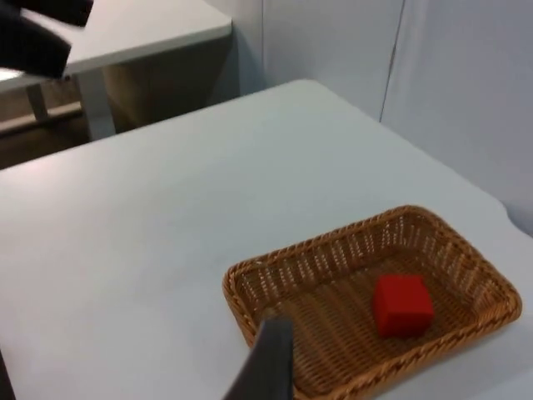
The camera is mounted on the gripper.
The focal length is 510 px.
Taking the red block at (404, 314) as the fixed target, in which direction, right or left, must the basket at (315, 282) travel within the frame?
Options: left | right
right
Does the red block at (404, 314) measure more than 3.2 cm in width?
Options: No | Yes
Yes
